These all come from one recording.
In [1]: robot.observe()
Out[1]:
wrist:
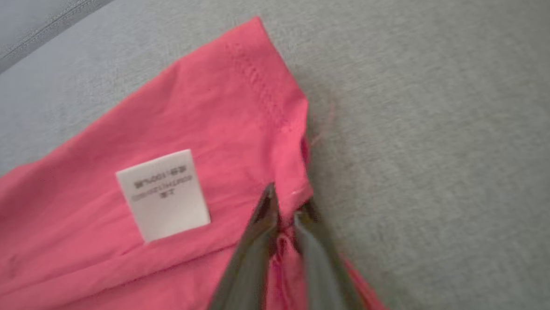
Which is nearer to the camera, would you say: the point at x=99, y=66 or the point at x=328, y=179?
the point at x=328, y=179
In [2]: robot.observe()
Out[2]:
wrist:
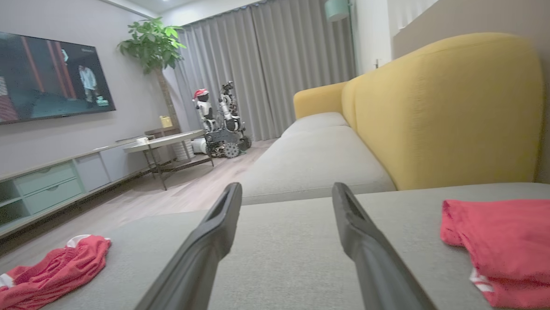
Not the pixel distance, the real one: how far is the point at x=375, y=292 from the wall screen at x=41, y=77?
~2.972 m
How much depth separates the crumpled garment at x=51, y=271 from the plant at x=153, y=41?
~2.726 m
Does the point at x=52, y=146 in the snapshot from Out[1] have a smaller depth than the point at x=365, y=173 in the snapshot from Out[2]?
yes
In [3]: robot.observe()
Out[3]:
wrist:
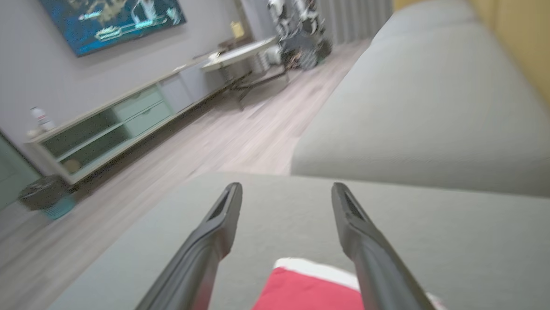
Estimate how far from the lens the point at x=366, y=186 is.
~0.389 m
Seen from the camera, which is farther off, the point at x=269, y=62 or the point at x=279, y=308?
the point at x=269, y=62
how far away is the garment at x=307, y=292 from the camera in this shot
~0.231 m
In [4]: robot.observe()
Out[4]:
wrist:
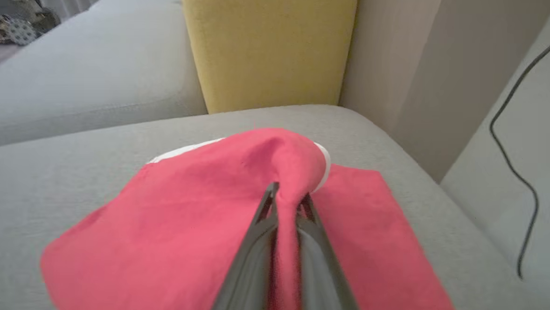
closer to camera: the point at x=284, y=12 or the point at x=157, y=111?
the point at x=284, y=12
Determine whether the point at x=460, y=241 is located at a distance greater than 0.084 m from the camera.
yes
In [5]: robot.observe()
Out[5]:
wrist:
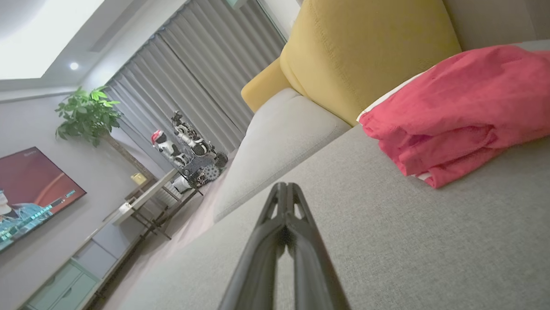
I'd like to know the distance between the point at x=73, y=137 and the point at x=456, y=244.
~3.932 m
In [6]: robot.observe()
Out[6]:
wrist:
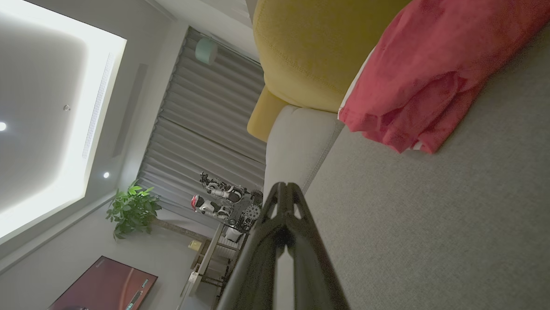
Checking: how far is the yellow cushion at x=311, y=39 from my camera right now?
~0.566 m
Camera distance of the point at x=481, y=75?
~0.170 m
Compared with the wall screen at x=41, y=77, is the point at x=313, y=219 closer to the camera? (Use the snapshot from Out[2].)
yes
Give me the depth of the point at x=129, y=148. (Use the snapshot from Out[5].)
~3.782 m
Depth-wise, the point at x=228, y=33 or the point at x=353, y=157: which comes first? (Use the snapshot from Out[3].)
the point at x=353, y=157
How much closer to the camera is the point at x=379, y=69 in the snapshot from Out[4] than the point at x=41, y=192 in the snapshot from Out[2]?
1.319 m
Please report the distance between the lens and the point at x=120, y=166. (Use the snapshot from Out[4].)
~0.271 m
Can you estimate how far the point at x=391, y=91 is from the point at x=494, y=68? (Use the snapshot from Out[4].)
~0.216 m
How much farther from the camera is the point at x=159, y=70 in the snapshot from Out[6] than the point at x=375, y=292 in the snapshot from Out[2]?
3.589 m
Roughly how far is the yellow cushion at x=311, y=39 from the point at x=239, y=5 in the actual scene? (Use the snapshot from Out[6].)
~1.472 m
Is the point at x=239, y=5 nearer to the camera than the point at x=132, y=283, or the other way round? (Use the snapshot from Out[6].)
the point at x=239, y=5
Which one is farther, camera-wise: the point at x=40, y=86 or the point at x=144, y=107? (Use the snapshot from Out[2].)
the point at x=144, y=107
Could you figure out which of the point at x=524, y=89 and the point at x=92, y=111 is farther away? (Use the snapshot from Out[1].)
the point at x=92, y=111
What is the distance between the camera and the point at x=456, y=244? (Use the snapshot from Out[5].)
~0.173 m
